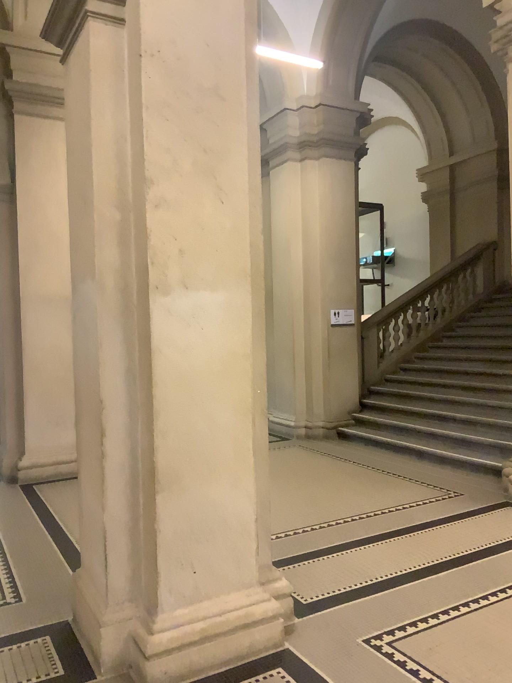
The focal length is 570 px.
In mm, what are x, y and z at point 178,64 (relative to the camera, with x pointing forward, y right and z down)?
(2654, -355, -1259)

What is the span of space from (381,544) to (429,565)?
429 millimetres

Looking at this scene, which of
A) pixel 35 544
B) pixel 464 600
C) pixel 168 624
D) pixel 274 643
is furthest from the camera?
pixel 35 544

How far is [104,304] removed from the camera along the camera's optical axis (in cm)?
268

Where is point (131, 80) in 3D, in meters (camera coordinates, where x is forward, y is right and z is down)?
(2.61, -0.57, -1.16)

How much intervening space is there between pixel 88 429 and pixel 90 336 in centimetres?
45

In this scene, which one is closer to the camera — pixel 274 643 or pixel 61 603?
pixel 274 643

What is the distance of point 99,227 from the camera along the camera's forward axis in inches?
105

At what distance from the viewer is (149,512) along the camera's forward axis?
8.91 feet

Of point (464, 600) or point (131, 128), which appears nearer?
point (131, 128)

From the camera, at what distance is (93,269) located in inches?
106

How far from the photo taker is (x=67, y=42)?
9.23ft

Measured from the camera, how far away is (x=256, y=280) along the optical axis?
2963mm

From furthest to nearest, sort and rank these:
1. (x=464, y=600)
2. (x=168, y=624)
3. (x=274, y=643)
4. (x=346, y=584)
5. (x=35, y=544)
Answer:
(x=35, y=544) → (x=346, y=584) → (x=464, y=600) → (x=274, y=643) → (x=168, y=624)

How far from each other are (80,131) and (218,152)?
0.65 m

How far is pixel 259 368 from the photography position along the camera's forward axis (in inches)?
119

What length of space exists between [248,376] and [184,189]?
974 mm

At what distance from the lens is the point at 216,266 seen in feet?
8.98

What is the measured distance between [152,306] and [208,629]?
59.6 inches

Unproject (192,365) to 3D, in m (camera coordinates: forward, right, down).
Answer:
(2.69, -0.30, 0.15)

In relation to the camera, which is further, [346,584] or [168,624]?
[346,584]

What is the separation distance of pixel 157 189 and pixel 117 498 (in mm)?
1467

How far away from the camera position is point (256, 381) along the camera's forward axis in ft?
9.90
